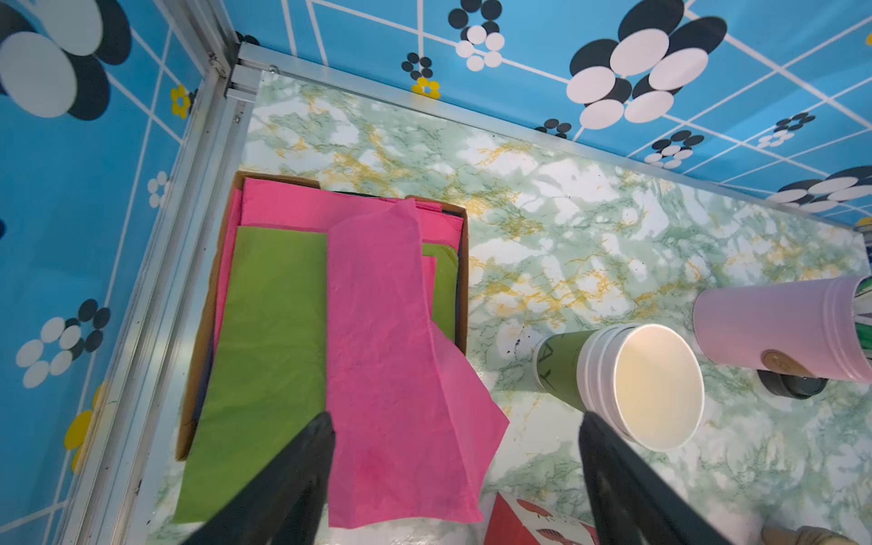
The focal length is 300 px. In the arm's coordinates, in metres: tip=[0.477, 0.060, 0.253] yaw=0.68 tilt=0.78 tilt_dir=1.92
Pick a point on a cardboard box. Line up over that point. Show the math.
Cardboard box: pixel (207, 322)
Going straight down, the gripper lands at: (379, 367)
Offset right in the image ≈ -0.139 m
Offset up in the image ≈ 0.038 m
Image right, in the arm's axes = (cos(yaw), sin(yaw)) = (cos(0.68), sin(0.68)) = (0.778, 0.629)
Image up, in the arm's axes = (-sin(yaw), cos(yaw)) = (-0.629, 0.778)
Move = offset right * image right + offset up * image up = -0.139 * (0.778, 0.629) + 0.038 * (-0.629, 0.778) = (-0.132, -0.058) m
New position = tip + move = (0.477, 0.060) + (-0.132, -0.058) = (0.345, 0.002) m
Distance to move = sqrt((-0.132)^2 + (-0.058)^2) = 0.144 m
Lined up before moving (within 0.02 m)? 0.144 >= 0.02, so no
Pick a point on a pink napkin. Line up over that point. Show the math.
Pink napkin: pixel (279, 205)
Going straight down, the gripper lands at: (379, 367)
Offset right in the image ≈ -0.100 m
Offset up in the image ≈ 0.135 m
Image right, in the arm's axes = (cos(yaw), sin(yaw)) = (cos(0.68), sin(0.68)) = (0.778, 0.629)
Image up, in the arm's axes = (-sin(yaw), cos(yaw)) = (-0.629, 0.778)
Move = offset right * image right + offset up * image up = -0.100 * (0.778, 0.629) + 0.135 * (-0.629, 0.778) = (-0.163, 0.042) m
New position = tip + move = (0.477, 0.060) + (-0.163, 0.042) = (0.314, 0.102) m
Distance to move = sqrt((-0.163)^2 + 0.042^2) = 0.168 m
Lined up before moving (within 0.02 m)? 0.168 >= 0.02, so no
